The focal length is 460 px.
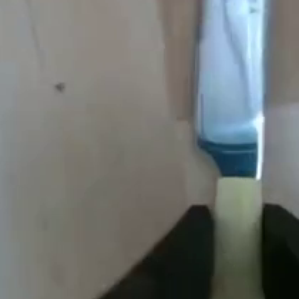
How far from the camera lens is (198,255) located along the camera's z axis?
0.077m

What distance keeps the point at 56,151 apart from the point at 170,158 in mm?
20

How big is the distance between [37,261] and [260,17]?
0.059m

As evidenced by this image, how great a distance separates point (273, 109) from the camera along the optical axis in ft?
0.272

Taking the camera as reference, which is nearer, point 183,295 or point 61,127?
point 183,295

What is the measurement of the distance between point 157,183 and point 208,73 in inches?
0.86

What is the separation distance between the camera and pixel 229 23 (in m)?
0.082

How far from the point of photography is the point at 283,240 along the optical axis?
3.15 inches

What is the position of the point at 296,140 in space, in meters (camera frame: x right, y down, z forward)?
(0.027, -0.002, 0.083)

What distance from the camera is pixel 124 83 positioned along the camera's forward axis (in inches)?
3.32

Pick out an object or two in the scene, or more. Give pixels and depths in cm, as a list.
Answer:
- blade (231,32): 8.2 cm

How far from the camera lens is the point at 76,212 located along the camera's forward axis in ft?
0.278

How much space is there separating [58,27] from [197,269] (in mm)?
49

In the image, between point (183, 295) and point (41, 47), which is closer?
point (183, 295)

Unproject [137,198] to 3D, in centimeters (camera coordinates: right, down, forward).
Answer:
(-0.2, 0.9, 8.4)

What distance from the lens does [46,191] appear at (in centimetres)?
8.5

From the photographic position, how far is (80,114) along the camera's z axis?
0.277 ft
